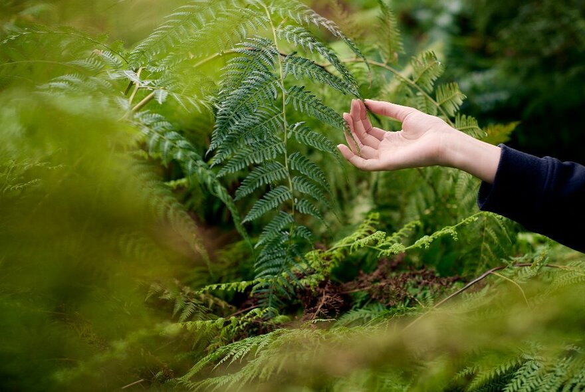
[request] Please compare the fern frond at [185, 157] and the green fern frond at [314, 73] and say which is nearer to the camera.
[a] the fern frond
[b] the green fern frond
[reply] a
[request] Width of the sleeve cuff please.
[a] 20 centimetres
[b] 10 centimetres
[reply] b
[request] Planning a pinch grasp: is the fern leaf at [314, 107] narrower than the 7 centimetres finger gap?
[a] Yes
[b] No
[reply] a
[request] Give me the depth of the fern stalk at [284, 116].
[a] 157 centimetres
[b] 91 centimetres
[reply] b
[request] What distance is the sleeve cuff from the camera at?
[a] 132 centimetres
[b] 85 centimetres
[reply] b
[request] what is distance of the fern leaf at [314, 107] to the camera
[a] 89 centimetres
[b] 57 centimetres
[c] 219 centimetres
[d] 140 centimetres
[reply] a
